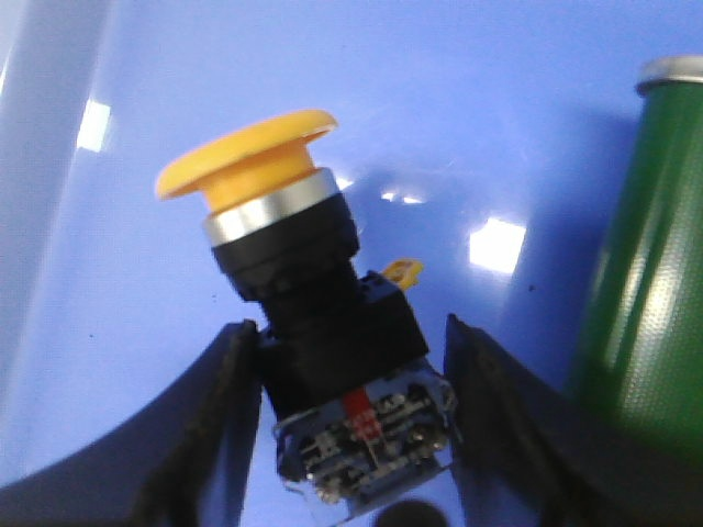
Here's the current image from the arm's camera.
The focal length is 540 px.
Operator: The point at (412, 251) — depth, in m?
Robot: 0.186
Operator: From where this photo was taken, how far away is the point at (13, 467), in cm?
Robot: 20.3
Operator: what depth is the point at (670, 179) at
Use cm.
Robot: 11.9
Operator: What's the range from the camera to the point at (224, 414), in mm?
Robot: 88
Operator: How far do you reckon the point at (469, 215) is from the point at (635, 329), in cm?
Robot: 7.3
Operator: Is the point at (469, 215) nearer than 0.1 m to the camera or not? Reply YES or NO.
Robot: NO
